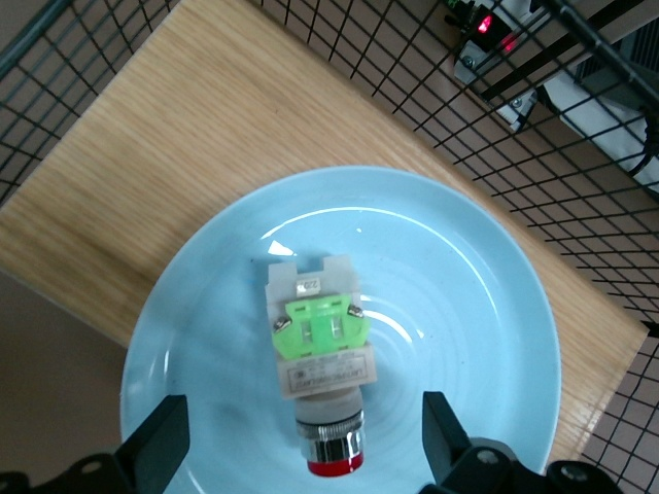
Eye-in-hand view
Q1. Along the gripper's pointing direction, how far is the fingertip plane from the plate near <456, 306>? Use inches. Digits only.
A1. 1.0

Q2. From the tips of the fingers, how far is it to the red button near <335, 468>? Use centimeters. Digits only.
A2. 2.7

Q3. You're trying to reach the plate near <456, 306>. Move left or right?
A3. right

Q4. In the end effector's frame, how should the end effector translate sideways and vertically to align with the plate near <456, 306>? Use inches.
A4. right: 2.7; up: 1.3

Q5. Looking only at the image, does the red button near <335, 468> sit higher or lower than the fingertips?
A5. lower

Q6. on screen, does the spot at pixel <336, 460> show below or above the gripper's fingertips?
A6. below

